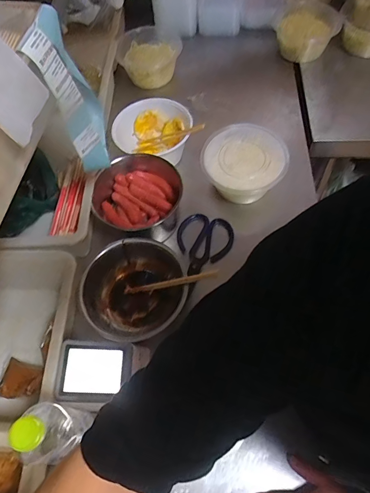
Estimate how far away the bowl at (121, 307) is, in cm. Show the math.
Edges: (79, 291), (187, 291)
Physical size ≈ 18.9 cm
Apparent size = 187 - 79 = 108 px
Focal length ≈ 360 px
Distance from the camera = focal length · physical size / apparent size = 360 · 18.9 / 108 = 63.0 cm
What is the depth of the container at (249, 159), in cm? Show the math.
Edges: (215, 188), (275, 134)
Physical size ≈ 16.8 cm
Apparent size = √((275 - 215)² + (188 - 134)²) = 81 px
Distance from the camera = focal length · physical size / apparent size = 360 · 16.8 / 81 = 74.7 cm
